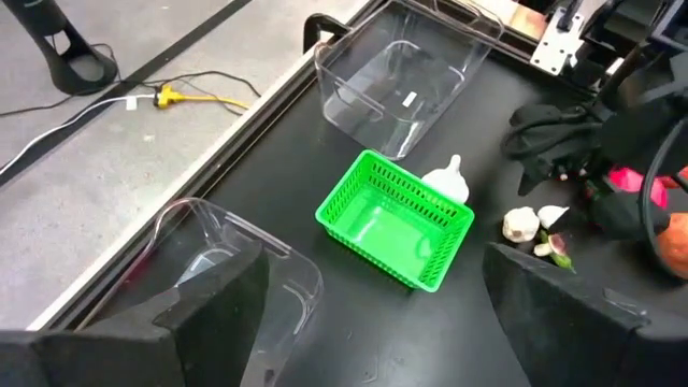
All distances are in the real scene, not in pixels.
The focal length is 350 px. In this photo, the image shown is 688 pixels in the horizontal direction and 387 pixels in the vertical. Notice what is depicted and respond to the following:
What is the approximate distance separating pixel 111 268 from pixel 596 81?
2.446 feet

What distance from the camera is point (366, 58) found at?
57.7 centimetres

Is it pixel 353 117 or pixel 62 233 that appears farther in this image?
pixel 62 233

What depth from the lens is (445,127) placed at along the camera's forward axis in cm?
52.9

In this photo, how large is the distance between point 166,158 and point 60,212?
417mm

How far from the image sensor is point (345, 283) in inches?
16.21

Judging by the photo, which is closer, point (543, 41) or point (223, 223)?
point (223, 223)

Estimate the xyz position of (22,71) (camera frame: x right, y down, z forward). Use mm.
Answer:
(-1484, -574, 1576)

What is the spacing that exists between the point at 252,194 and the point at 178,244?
0.106 m

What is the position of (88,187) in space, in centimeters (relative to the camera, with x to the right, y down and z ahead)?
(-101.0, -3.7, 134.7)

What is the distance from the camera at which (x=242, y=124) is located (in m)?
0.481

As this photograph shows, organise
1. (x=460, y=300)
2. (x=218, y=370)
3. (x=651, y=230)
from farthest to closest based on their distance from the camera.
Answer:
(x=460, y=300) > (x=651, y=230) > (x=218, y=370)

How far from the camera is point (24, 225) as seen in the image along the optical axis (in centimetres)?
126.5

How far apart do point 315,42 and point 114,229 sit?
44.25 inches

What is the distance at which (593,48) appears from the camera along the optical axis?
53.4 centimetres

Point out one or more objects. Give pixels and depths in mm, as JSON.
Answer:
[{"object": "green basket", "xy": [397, 218], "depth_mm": 449}]

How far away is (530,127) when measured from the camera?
39.2 cm

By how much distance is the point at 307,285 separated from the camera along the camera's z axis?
0.405m
